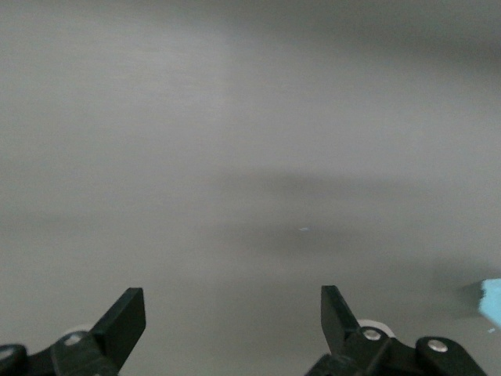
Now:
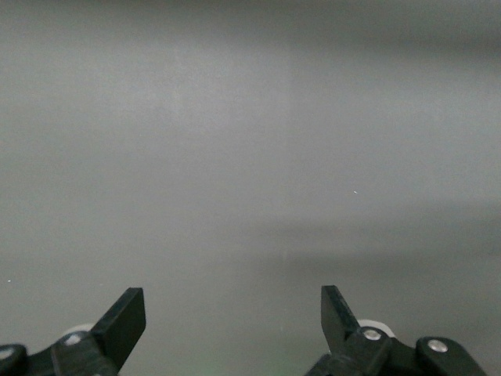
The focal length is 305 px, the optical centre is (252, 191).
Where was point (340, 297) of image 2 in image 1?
on the gripper
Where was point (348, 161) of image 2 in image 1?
[299, 191]
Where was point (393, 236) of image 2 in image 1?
[347, 283]
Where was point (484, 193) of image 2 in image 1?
[460, 239]
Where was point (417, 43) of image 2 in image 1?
[402, 42]
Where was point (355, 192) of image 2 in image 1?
[305, 229]
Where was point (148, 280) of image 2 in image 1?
[37, 322]
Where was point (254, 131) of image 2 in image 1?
[177, 144]
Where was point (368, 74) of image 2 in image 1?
[333, 79]
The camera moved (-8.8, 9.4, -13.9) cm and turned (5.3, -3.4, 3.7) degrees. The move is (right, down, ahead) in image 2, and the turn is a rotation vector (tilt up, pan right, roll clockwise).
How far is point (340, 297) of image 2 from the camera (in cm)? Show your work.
In image 1: it moves with the camera, so can't triangulate
Depth by eye ~ 13.5 cm
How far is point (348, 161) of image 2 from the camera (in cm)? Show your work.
In image 1: (299, 191)
Lens distortion: small
Corrected for the turn = (299, 191) rotated by (-5.3, 3.4, -3.7) degrees = (319, 216)
Parallax in y = 216 - 161 = 55 px
Pixels from centre = 216 - 191 = 25 px
Depth = (focal length * move down - pixels from centre * move ahead) / parallax = (305 * 9.4 - 25 * (-13.9)) / 55 = (2867 - (-347.5)) / 55 = 3214.5 / 55 = 58.4 cm
